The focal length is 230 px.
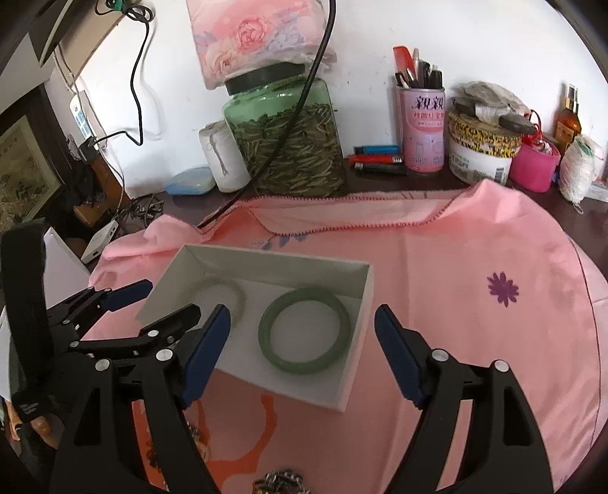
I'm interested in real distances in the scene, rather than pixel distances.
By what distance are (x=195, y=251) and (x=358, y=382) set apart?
19.6cm

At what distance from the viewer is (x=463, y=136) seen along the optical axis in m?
0.202

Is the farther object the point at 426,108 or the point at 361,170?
the point at 361,170

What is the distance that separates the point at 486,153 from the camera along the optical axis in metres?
0.189

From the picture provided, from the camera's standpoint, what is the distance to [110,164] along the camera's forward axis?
0.469m

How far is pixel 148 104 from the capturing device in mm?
326

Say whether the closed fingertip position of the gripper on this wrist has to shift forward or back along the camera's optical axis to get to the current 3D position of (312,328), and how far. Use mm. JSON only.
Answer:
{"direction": "forward", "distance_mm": 44}

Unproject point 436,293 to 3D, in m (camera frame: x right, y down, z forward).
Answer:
(0.108, 0.036, 0.163)

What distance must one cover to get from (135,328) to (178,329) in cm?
14.7

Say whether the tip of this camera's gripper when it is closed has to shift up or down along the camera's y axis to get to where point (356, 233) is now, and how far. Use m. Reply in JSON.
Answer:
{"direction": "up", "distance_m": 0.051}

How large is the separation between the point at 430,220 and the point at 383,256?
61 mm

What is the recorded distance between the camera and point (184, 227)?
10.42 inches

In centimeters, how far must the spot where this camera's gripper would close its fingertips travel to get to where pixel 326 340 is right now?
5.0

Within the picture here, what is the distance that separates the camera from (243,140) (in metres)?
0.228

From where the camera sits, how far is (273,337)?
17.5cm

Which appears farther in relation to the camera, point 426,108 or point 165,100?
point 165,100

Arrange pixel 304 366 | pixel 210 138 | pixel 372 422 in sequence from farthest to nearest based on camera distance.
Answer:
pixel 210 138 > pixel 304 366 > pixel 372 422

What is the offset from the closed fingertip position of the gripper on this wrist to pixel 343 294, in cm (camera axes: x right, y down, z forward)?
(3.2, 0.0, 5.2)

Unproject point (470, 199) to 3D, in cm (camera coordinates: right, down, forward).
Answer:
(17.1, -5.0, 18.7)

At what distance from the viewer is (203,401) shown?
148 millimetres

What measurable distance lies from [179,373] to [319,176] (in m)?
0.220

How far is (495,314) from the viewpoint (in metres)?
0.132

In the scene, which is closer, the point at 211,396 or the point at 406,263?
the point at 211,396

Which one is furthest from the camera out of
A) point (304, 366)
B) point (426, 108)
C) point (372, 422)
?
point (426, 108)

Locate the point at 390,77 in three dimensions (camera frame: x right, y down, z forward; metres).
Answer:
(0.121, -0.233, 0.239)

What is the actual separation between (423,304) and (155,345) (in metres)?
0.187

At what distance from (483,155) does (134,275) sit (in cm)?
50.1
